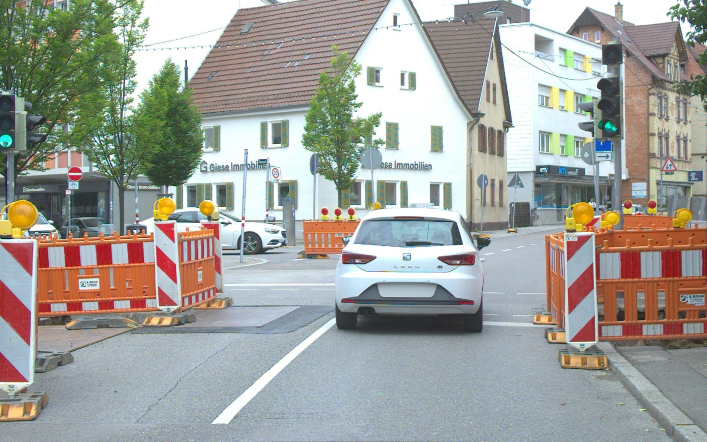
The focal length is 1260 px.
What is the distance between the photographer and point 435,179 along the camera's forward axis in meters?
55.6

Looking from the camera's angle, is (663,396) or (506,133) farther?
(506,133)

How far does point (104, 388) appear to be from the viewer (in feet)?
33.8

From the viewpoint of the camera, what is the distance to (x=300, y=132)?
5200cm

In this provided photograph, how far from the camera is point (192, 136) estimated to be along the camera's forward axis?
157 ft

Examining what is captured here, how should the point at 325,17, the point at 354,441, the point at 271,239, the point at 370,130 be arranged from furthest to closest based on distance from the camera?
1. the point at 325,17
2. the point at 370,130
3. the point at 271,239
4. the point at 354,441

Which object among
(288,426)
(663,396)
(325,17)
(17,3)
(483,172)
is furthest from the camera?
(483,172)

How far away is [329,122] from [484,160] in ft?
52.3

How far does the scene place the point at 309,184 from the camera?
51674 millimetres

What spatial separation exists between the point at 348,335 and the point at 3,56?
611 inches

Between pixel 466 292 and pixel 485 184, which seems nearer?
pixel 466 292

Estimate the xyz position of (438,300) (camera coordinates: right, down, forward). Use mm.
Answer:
(950, 907, 13690)

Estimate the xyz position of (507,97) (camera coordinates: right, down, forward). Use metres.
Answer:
(8.40, -6.34, 67.75)

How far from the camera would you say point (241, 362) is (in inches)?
473

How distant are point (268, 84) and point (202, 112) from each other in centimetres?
745

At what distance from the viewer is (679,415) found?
29.0 ft

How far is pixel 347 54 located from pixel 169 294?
33.4 m

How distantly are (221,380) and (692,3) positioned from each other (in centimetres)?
633

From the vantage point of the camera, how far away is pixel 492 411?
9.38 metres

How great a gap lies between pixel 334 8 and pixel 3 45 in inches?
1348

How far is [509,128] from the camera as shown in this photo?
68.5 meters

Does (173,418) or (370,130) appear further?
(370,130)

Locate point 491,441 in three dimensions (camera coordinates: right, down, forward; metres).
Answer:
(0.91, 1.46, 8.25)
